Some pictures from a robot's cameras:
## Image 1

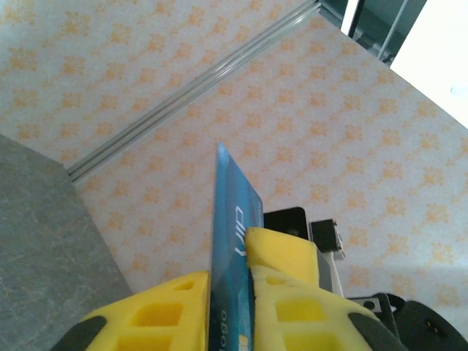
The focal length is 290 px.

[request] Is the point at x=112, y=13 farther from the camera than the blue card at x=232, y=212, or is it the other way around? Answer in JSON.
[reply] {"result": "point at x=112, y=13"}
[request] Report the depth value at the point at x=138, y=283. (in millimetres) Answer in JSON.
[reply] {"result_mm": 747}
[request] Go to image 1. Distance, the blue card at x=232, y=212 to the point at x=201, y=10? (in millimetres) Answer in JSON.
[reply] {"result_mm": 739}
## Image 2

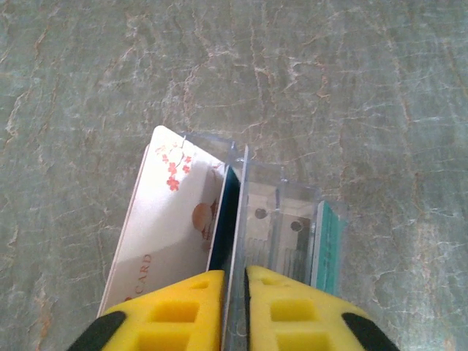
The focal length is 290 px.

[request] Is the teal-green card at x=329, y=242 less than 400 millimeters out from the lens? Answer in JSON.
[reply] {"result": true}
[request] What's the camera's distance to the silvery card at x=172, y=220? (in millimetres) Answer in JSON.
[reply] {"result_mm": 114}
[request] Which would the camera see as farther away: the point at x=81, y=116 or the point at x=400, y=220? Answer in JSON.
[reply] {"result": "point at x=81, y=116"}
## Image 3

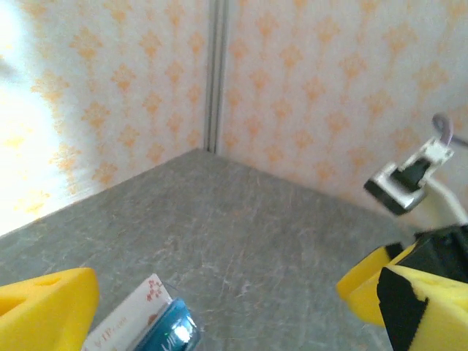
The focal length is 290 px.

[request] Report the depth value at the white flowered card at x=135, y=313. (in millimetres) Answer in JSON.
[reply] {"result_mm": 260}
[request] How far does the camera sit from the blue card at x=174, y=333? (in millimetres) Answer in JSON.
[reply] {"result_mm": 271}
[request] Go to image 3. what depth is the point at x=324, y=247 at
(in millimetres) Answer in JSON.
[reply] {"result_mm": 514}
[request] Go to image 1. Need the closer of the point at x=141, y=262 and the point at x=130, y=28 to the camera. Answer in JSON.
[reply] {"result": "point at x=130, y=28"}
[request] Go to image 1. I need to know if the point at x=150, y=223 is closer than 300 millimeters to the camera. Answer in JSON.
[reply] {"result": false}
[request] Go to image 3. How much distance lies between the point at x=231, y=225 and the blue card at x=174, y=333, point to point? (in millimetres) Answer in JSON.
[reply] {"result_mm": 288}
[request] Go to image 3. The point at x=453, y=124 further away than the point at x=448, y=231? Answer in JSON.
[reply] {"result": true}
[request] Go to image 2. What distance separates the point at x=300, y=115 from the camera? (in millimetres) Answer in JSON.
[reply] {"result_mm": 236}
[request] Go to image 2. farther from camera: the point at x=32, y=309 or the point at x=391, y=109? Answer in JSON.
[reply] {"result": "point at x=391, y=109"}
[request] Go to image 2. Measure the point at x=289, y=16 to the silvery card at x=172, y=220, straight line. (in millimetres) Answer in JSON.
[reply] {"result_mm": 241}
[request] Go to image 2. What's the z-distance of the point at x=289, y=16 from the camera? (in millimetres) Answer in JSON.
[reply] {"result_mm": 268}
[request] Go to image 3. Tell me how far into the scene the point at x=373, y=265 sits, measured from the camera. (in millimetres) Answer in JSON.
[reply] {"result_mm": 268}
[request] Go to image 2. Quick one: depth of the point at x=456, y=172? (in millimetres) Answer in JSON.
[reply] {"result_mm": 218}
